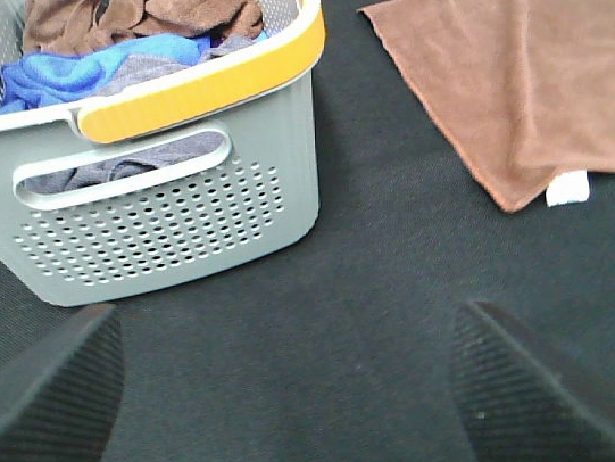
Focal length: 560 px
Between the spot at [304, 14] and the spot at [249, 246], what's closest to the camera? spot at [304, 14]
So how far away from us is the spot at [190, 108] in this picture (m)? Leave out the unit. 0.279
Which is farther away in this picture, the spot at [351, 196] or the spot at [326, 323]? spot at [351, 196]
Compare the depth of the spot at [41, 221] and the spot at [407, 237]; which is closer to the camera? spot at [41, 221]
